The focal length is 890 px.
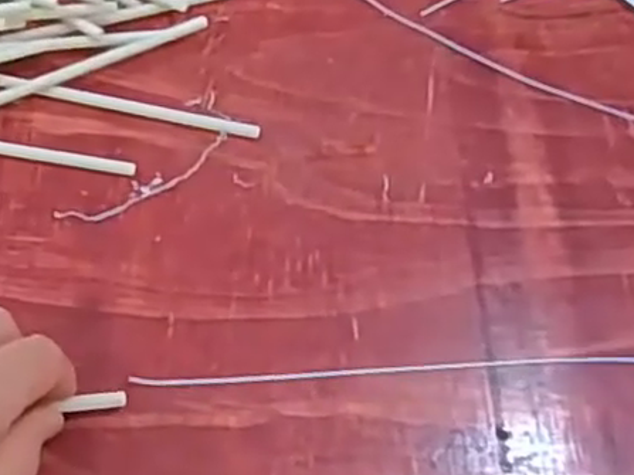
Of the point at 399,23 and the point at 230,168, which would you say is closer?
the point at 230,168

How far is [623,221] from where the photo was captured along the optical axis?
41.7cm

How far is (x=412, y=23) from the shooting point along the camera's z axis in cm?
45.1

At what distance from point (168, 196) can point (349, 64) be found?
0.11 metres

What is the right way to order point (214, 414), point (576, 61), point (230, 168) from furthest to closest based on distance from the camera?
1. point (576, 61)
2. point (230, 168)
3. point (214, 414)

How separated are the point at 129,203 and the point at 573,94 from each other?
0.704ft

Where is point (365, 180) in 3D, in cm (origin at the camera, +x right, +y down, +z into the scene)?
(2.1, -2.6, 41.2)

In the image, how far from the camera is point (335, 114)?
16.72 inches

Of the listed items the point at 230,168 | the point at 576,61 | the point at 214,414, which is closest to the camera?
the point at 214,414

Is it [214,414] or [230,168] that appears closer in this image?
[214,414]

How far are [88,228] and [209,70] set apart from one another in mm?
101

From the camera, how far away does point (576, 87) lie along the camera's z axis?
44.3 cm

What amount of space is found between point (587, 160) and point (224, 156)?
163mm

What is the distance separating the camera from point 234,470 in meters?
0.35

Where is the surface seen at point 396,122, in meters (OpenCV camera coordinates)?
(0.036, -0.054, 0.425)

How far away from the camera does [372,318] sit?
15.14 inches

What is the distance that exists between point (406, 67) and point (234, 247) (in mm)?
127

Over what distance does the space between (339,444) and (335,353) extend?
1.41 inches

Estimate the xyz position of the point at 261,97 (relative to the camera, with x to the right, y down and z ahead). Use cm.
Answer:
(-2.7, -6.7, 42.5)

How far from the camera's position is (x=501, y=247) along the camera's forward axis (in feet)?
1.33

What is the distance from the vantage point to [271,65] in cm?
43.3

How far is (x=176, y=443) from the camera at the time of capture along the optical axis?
352 millimetres
